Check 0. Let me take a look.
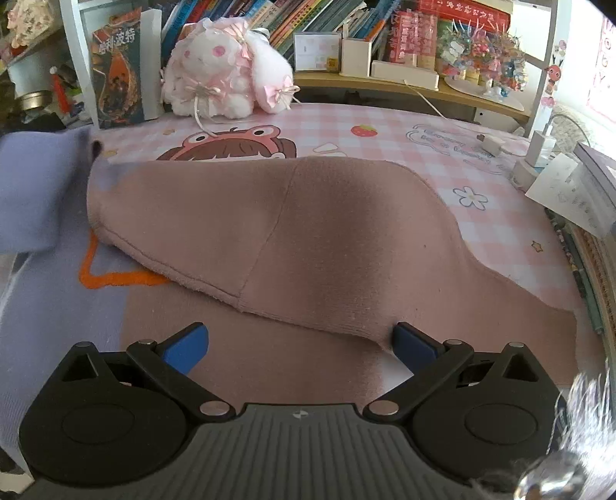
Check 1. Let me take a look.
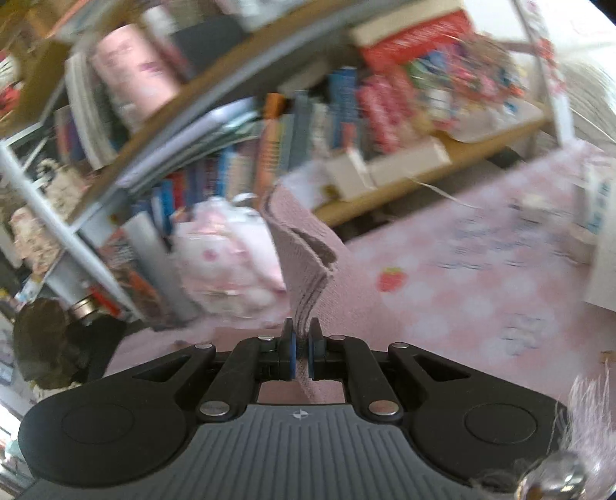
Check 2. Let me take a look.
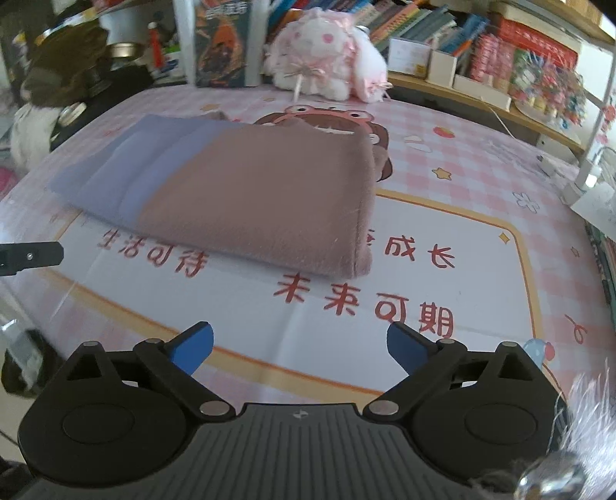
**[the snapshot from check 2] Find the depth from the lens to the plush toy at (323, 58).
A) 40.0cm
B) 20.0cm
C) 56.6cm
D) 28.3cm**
A

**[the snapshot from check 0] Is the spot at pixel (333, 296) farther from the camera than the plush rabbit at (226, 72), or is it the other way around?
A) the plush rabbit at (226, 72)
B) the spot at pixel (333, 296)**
A

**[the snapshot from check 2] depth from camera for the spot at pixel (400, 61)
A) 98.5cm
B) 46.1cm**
B

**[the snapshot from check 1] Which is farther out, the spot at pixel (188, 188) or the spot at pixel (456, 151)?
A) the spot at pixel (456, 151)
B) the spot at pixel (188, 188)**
B

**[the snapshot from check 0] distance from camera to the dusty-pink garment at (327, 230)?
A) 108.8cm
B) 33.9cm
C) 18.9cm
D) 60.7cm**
C

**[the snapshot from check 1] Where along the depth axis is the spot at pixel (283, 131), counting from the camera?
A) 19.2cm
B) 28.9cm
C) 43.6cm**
C

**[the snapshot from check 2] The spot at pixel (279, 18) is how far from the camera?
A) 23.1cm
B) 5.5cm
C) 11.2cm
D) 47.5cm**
D

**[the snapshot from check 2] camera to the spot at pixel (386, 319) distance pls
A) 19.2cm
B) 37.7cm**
A

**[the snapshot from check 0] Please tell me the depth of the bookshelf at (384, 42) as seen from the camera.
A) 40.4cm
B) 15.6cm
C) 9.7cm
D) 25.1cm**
A

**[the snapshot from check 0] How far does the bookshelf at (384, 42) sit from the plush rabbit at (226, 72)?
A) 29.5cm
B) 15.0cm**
A

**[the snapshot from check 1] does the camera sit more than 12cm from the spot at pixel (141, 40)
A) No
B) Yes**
B

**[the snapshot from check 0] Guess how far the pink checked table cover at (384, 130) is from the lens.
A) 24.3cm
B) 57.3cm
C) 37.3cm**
C

